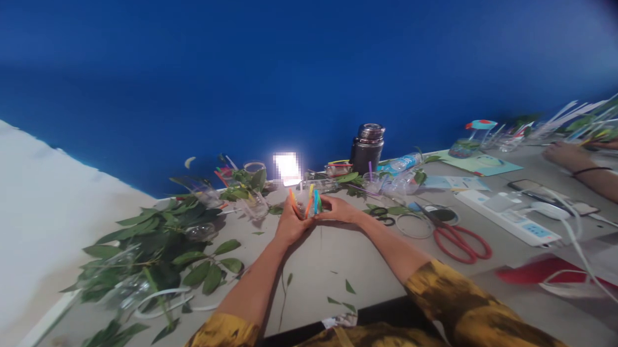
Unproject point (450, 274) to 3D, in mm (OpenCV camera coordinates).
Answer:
(237, 224, 249)

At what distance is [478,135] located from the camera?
1.858ft

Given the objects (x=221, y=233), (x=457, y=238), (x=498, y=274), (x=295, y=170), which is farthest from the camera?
(x=498, y=274)

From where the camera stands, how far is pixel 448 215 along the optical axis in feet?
1.35

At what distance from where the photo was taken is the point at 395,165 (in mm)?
596

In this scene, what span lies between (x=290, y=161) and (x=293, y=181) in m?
0.10

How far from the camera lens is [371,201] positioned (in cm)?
48.8

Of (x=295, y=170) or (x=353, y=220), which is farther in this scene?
(x=295, y=170)

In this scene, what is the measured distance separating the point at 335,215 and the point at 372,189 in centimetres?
22.2

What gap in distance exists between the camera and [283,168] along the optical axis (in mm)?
558

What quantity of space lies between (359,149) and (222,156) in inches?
16.43

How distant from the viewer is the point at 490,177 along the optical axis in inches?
20.61

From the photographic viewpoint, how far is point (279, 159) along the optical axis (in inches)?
21.78

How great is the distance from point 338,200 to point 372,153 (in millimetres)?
206

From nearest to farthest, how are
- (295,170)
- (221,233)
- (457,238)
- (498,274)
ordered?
(457,238) → (221,233) → (295,170) → (498,274)

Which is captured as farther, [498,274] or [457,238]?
[498,274]

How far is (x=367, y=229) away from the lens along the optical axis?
0.35 m

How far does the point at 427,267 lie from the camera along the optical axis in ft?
0.86

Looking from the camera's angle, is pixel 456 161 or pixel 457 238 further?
pixel 456 161

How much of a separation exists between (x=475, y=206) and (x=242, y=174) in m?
0.67

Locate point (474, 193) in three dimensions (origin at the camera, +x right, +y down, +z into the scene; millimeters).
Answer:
(491, 80, 438)

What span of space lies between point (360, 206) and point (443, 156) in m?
0.53

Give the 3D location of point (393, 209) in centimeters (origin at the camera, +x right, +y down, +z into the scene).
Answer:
(25.1, 14.1, 45.1)
